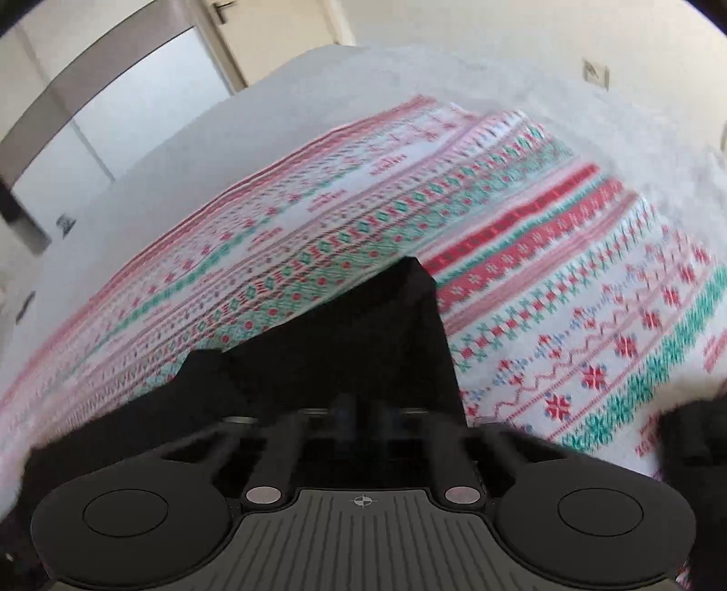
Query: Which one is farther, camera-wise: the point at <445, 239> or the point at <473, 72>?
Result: the point at <473, 72>
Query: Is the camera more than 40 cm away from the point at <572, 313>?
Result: no
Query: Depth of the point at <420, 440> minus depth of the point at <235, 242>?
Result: approximately -25.0 cm
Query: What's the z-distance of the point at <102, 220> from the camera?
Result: approximately 65.5 cm
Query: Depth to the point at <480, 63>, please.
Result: approximately 43.1 cm
